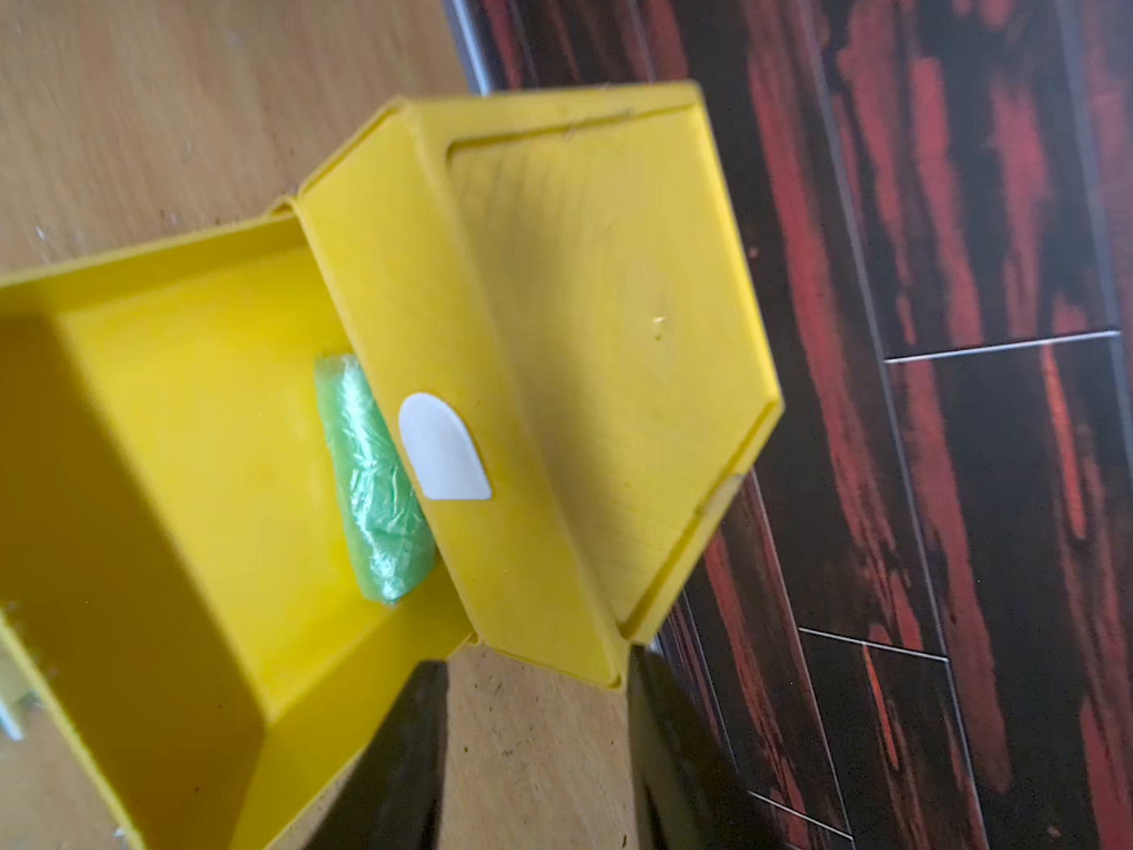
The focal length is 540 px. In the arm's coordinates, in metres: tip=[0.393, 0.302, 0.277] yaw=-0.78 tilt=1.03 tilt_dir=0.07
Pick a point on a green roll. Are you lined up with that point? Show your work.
Green roll: at (390, 540)
Going straight down, the gripper lands at: (184, 584)
Offset right in the picture ≈ 0.071 m
Offset up in the picture ≈ 0.017 m
Picture right, in the arm's axes = (cos(yaw), sin(yaw)) = (cos(-0.78), sin(-0.78)) = (0.711, -0.703)
Picture up, in the arm's axes = (-sin(yaw), cos(yaw)) = (0.703, 0.711)
Move = offset right × picture right + offset up × picture up = 0.071 × (0.711, -0.703) + 0.017 × (0.703, 0.711) = (0.062, -0.038) m
Goal = tip + move = (0.393, 0.302) + (0.062, -0.038) = (0.455, 0.264) m
Length of the move = √(0.062² + (-0.038)²) = 0.073 m
Lined up (within 0.02 m)? 0.073 ≥ 0.02, so no
